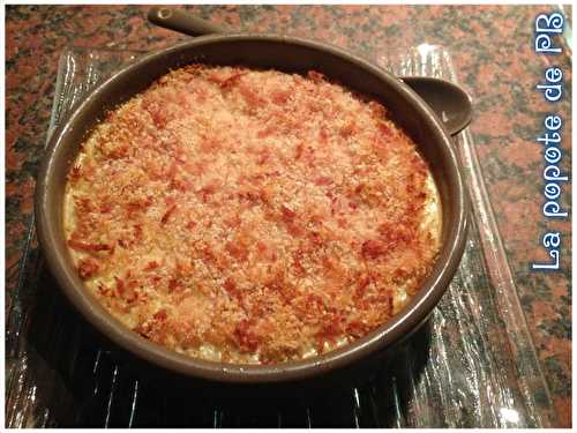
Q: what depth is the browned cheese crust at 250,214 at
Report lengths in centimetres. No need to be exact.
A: 51cm
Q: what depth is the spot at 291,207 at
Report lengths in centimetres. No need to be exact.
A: 52cm
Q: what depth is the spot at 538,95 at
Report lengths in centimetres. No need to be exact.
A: 69cm
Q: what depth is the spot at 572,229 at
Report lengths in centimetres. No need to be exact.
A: 63cm
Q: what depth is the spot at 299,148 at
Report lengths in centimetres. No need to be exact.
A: 54cm
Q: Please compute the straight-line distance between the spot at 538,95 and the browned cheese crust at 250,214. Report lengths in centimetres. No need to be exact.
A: 31cm
